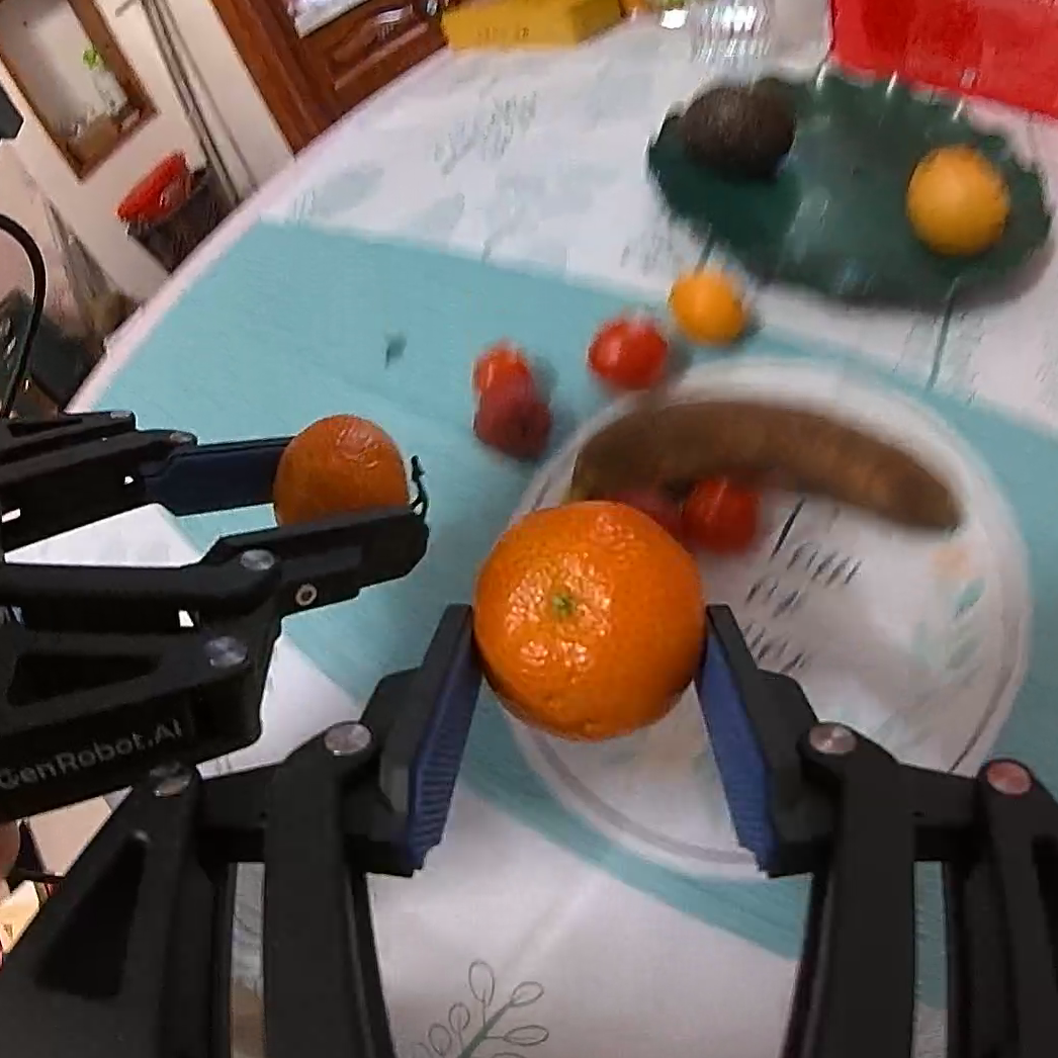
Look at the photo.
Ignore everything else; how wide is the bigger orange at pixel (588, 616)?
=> 4.3 centimeters
